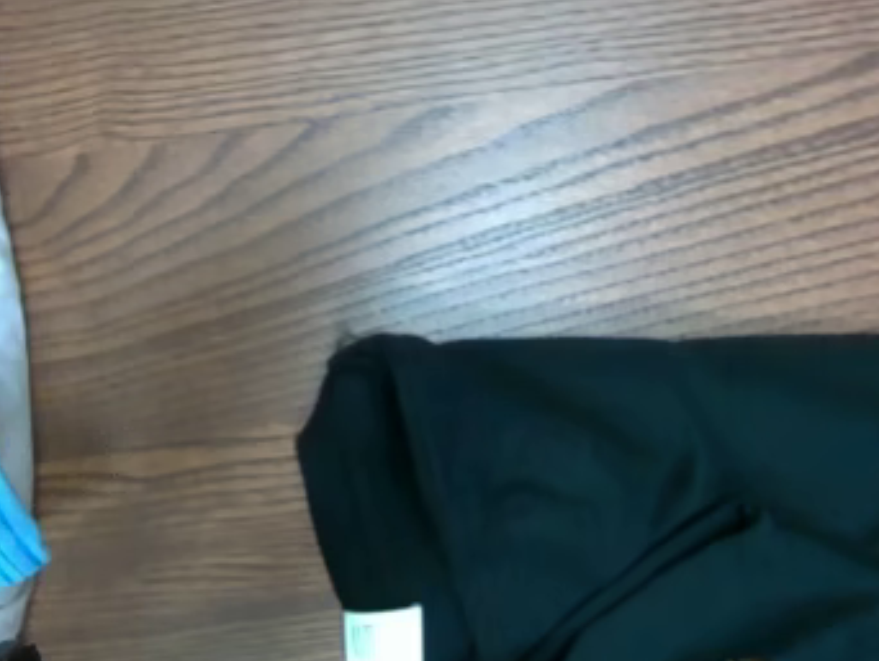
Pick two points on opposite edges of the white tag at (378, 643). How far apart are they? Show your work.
Actual size: about 3.3 cm
Edges: (345, 647), (422, 638)
Size in pixels = sqrt((422 - 345)^2 + (647 - 638)^2) = 78 px
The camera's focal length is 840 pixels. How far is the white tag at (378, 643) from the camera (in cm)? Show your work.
Distance = focal length * actual size / size in pixels = 840 * 3.3 / 78 = 35.5 cm
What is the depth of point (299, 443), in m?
0.35
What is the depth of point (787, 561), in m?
0.34
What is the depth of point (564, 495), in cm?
33.7
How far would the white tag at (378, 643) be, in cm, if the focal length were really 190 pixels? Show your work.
Distance = focal length * actual size / size in pixels = 190 * 3.3 / 78 = 8.0 cm
